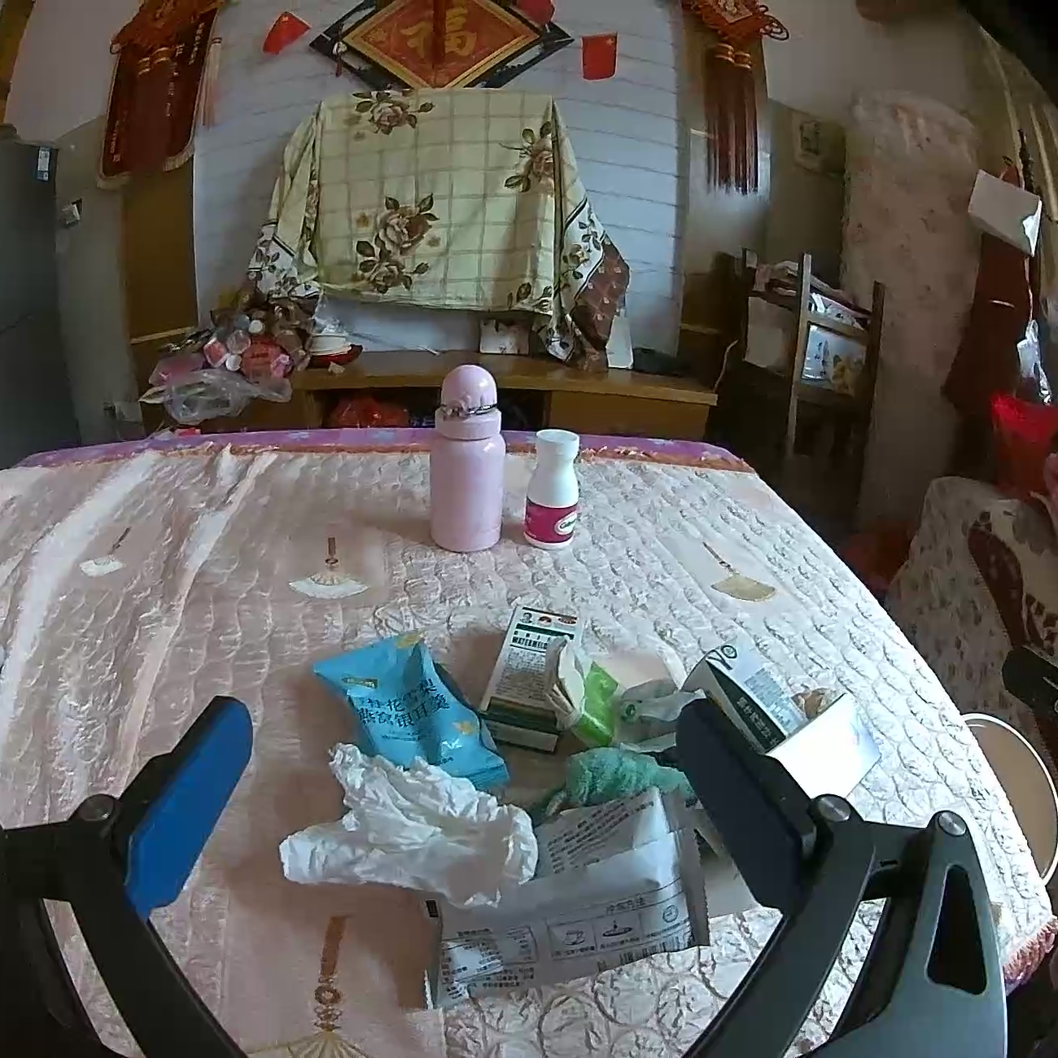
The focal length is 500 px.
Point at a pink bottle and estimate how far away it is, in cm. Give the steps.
Position in the image: (465, 465)
Edges: (467, 364), (467, 553)
Size in pixels = 553 − 364 = 189 px
Physical size ≈ 17.2 cm
Distance from the camera = focal length × physical size ÷ size in pixels = 500 × 17.2 ÷ 189 = 45.5 cm
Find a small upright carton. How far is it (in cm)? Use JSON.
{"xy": [529, 669], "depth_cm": 30.3}
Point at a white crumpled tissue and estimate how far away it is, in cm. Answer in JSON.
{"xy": [414, 822], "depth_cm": 20.5}
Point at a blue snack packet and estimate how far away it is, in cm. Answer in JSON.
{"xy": [410, 707], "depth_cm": 28.5}
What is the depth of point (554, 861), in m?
0.181
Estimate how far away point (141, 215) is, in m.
1.268
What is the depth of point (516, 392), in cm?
148.4
